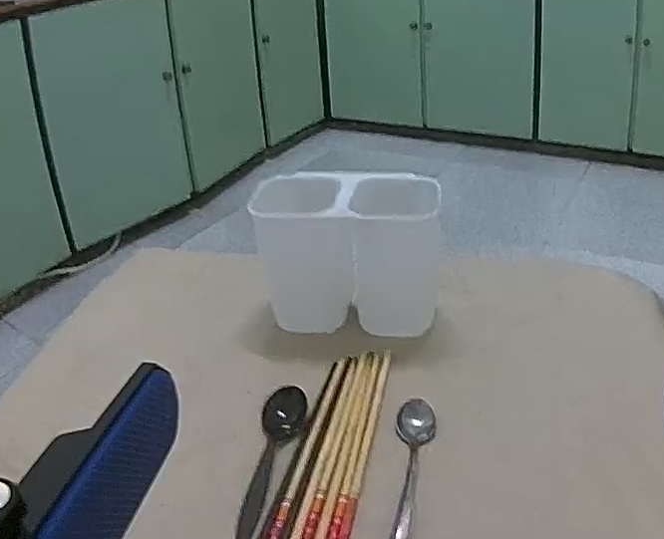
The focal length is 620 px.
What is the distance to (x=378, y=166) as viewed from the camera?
2.269 metres

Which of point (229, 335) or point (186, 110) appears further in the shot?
point (186, 110)

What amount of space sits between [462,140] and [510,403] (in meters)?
2.087

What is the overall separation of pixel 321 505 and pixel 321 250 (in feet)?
0.676

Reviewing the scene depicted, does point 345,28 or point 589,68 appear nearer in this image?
point 589,68

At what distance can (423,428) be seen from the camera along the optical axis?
428mm

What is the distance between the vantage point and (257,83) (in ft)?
7.243

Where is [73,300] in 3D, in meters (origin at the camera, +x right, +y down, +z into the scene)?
(-0.719, 0.101, 1.596)

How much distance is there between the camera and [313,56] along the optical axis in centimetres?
249.6

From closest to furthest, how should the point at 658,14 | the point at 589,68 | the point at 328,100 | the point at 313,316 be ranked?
the point at 313,316
the point at 658,14
the point at 589,68
the point at 328,100

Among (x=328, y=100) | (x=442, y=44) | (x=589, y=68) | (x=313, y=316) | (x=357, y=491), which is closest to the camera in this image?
(x=357, y=491)

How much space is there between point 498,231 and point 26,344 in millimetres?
1346

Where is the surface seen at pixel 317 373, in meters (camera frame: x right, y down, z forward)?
(-0.013, 0.086, 0.505)

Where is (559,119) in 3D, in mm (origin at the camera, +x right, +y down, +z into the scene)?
(847, -556, 2128)

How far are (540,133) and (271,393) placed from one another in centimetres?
200.6

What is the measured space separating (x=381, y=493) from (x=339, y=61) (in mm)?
2377

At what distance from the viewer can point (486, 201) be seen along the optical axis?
1.913 meters

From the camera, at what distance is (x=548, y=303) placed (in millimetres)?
549

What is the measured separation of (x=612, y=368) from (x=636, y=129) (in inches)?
72.74

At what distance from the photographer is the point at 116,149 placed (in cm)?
172.7

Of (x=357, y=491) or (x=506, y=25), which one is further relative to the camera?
(x=506, y=25)

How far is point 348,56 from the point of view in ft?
8.166

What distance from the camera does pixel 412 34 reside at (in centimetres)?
228.4
